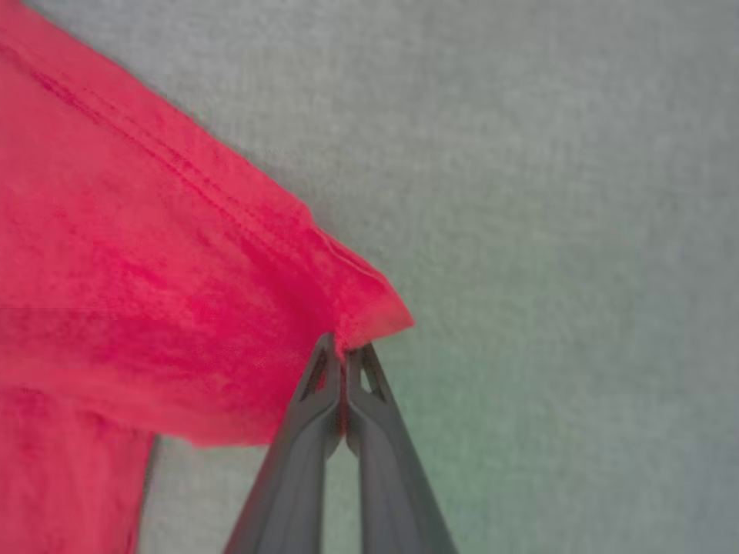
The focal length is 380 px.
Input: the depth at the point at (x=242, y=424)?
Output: 4.8in
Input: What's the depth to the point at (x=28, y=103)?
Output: 5.0in
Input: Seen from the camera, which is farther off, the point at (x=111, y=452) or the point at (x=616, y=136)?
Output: The point at (x=616, y=136)
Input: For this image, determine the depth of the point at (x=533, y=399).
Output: 5.4in
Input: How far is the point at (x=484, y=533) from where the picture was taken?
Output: 5.2in
